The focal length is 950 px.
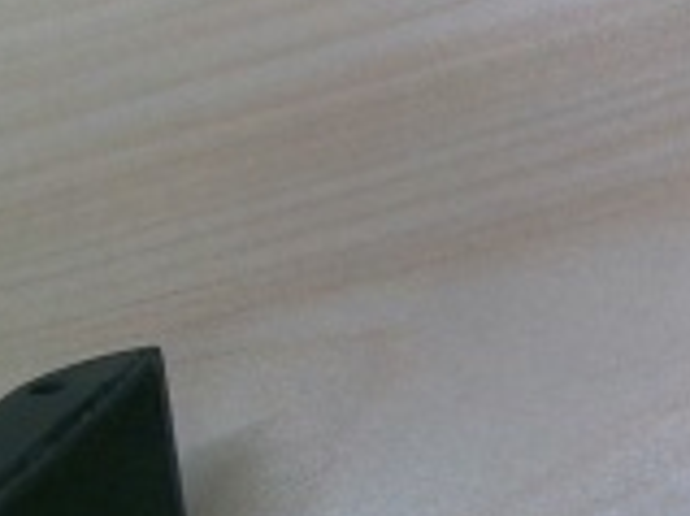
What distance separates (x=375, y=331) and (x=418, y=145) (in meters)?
0.027

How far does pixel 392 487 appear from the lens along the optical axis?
105mm

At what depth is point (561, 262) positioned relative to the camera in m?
0.115

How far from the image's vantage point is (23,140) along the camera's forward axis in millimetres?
136

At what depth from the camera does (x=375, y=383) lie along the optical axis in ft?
0.365

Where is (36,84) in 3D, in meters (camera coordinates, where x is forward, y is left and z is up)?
(0.140, 0.040, 0.023)

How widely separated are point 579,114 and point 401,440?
0.166ft

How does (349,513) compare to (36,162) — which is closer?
(349,513)

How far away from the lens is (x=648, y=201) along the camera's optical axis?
11.7cm

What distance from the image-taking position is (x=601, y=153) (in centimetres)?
12.2

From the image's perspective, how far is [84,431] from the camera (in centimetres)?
7.5

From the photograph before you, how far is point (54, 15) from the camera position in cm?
14.6

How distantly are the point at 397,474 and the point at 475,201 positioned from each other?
0.037 m

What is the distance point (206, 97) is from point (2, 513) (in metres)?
0.080

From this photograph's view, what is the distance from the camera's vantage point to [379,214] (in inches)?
4.81

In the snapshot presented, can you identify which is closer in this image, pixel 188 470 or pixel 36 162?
pixel 188 470

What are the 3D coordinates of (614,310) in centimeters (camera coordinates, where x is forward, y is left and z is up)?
(11.1, -3.3, -0.6)

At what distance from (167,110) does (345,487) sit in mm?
59

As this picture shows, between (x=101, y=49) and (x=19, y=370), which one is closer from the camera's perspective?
(x=19, y=370)

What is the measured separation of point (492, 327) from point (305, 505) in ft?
0.098

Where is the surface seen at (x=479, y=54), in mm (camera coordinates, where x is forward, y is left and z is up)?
(133, -19, 28)
